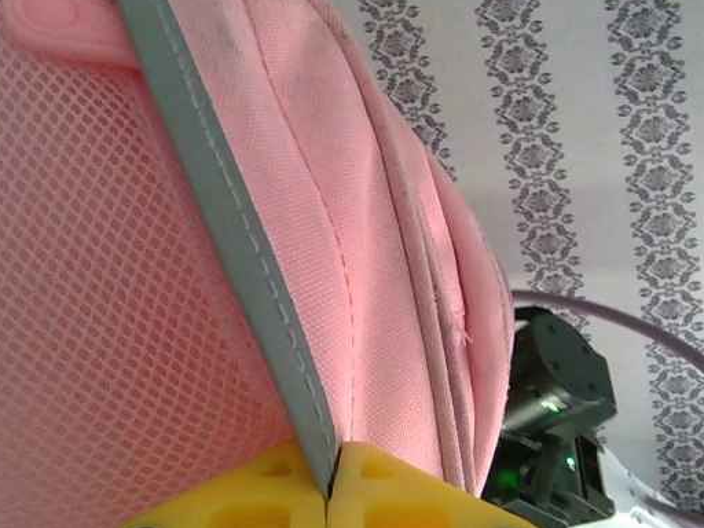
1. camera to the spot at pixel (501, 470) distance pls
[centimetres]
36.0 cm
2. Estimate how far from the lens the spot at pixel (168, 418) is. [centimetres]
9.8 cm
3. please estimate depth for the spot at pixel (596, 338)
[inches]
30.4 in
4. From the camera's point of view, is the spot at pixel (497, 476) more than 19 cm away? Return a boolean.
true
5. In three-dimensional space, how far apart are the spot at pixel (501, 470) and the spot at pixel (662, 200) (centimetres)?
47.6 cm
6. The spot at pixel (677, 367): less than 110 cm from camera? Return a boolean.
true
